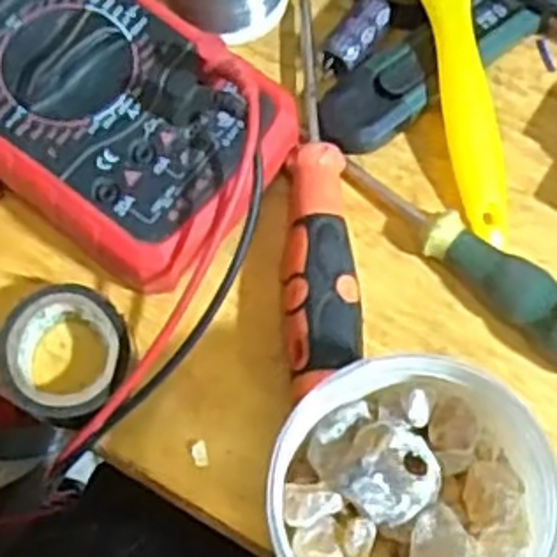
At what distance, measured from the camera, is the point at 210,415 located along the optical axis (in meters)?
0.349

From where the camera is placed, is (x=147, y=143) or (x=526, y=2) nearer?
(x=147, y=143)

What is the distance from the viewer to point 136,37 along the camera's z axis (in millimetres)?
358

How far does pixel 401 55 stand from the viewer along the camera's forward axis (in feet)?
1.261

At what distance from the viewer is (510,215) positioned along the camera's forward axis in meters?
0.372

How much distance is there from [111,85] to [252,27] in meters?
0.083

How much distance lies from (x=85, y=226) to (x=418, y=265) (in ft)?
0.398

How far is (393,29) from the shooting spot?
1.287 ft

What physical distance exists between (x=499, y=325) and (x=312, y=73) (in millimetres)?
124

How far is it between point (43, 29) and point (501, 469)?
0.722ft

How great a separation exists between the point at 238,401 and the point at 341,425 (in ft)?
0.154

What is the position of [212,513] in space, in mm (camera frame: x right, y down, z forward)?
(-22, 80, 337)

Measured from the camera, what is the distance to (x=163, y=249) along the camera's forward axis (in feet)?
1.098

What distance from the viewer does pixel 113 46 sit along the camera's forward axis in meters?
0.356

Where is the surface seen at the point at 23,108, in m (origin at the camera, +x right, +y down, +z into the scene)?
(-0.088, -0.059, 0.346)

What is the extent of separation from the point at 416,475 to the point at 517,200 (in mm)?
126

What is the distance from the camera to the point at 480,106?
0.371 m

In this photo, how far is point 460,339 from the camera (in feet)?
1.162

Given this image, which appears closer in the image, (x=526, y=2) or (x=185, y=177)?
(x=185, y=177)

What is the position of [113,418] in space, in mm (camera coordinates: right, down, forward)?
(-56, 47, 336)
